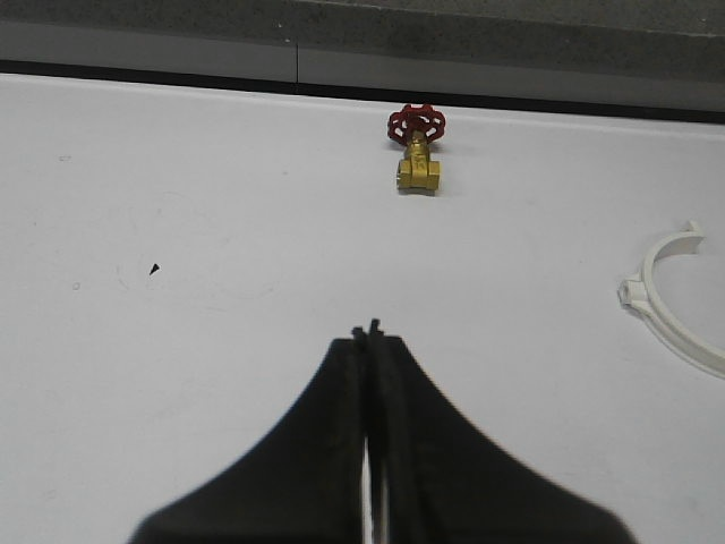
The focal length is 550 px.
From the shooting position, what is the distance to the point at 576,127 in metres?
0.55

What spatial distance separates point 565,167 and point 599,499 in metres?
0.29

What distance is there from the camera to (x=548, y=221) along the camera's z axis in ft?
1.51

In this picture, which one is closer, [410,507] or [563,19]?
[410,507]

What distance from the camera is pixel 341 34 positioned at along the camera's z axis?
0.50m

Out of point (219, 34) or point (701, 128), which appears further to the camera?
point (701, 128)

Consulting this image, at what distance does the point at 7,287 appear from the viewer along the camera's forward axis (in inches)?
14.96

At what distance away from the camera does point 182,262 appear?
0.41 meters

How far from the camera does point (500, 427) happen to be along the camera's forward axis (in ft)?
1.11

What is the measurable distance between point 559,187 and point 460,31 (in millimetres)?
164

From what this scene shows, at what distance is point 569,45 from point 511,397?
0.33 meters

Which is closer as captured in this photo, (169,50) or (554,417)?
(554,417)

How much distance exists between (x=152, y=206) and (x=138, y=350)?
13.0cm

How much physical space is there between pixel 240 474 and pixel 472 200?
0.42 meters

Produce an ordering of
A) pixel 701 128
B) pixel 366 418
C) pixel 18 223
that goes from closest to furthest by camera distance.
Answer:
pixel 366 418, pixel 18 223, pixel 701 128

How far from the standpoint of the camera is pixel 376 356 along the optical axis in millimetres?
113

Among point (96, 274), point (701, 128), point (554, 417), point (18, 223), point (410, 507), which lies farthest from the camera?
point (701, 128)

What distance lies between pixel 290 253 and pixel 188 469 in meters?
0.17

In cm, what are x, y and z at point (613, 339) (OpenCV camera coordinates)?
(17.4, 6.4, 38.9)

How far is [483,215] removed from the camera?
0.46 m

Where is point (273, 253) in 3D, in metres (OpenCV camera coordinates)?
(-0.068, 0.005, 0.418)

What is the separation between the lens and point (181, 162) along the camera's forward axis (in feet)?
1.56

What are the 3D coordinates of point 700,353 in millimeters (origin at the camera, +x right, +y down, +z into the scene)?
(223, 70, 371)
